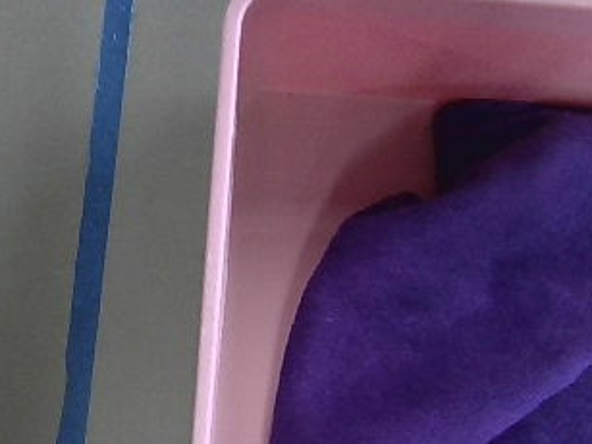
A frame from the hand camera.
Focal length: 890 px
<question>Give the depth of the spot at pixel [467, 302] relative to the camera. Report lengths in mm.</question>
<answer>~303 mm</answer>
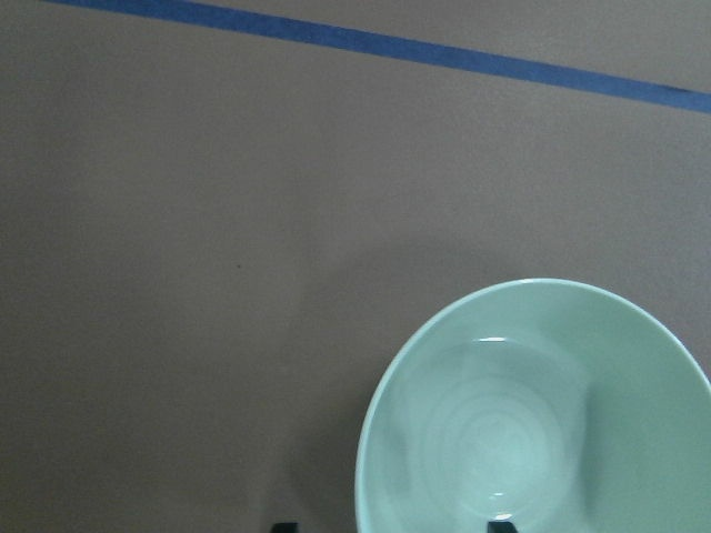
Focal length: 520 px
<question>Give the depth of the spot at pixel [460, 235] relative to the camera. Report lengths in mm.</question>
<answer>~206 mm</answer>
